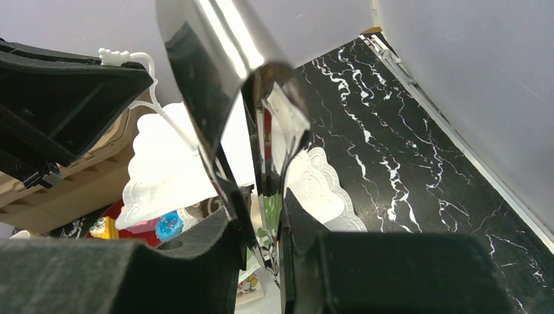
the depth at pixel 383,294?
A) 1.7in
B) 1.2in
B
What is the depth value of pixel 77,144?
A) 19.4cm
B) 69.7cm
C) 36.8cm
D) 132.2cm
A
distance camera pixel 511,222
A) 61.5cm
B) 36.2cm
B
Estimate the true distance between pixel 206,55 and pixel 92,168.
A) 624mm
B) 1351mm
A
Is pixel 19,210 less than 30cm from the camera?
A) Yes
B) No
B
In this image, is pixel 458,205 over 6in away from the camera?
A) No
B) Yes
B
